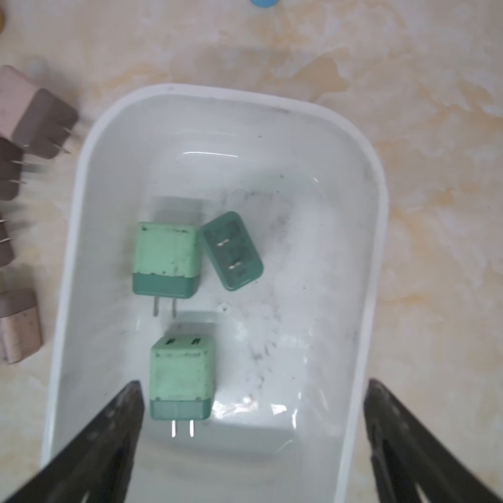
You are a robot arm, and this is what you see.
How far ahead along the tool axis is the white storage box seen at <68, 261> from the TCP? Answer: Around 2.7 in forward.
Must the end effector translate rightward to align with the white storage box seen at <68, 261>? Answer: No.
